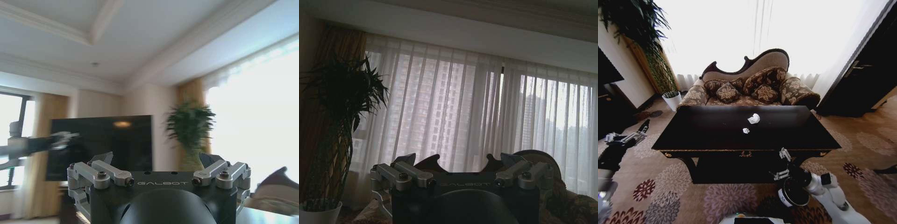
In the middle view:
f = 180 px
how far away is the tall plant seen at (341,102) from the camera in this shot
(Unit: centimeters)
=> 163.1 centimeters
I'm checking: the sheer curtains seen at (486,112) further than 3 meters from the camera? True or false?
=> false
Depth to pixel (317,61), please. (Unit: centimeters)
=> 225.7 centimeters
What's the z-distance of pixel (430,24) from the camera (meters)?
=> 1.951 meters
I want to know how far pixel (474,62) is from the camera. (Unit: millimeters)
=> 2638 millimeters
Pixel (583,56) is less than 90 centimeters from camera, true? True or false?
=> false
